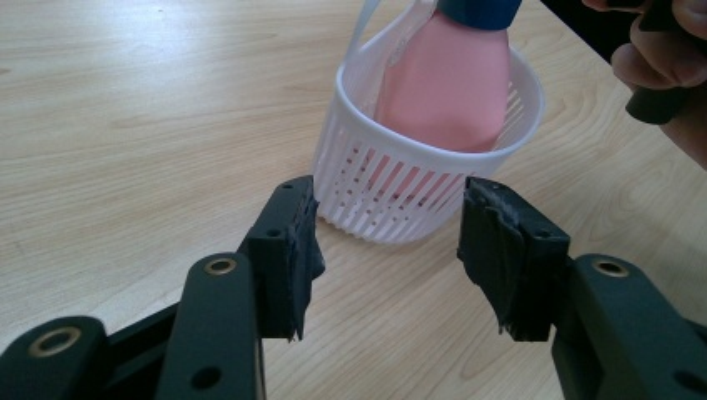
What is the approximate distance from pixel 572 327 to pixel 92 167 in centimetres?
21.6

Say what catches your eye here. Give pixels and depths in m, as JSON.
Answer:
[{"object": "pink bottle", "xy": [446, 85], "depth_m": 0.175}, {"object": "white basket", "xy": [392, 195], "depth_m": 0.185}]

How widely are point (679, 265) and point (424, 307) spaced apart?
11.72 inches

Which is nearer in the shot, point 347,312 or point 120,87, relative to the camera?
point 347,312

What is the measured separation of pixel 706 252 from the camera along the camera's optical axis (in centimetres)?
37.2

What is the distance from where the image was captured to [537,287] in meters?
0.074

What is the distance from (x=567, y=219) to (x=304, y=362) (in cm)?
26.2

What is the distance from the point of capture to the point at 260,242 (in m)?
0.073

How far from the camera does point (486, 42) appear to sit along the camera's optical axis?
6.55 inches

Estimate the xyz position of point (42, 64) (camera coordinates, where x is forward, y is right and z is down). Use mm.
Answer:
(208, -179, -78)

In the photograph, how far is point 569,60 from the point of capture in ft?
1.744

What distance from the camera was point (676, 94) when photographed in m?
0.201

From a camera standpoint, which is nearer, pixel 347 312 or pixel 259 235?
pixel 259 235

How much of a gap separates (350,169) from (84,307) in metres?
0.132

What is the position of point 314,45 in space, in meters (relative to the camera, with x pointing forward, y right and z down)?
(0.314, -0.033, -0.134)

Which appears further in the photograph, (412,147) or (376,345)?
(376,345)

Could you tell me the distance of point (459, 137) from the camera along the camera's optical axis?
183 millimetres

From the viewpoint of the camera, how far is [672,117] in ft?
0.701
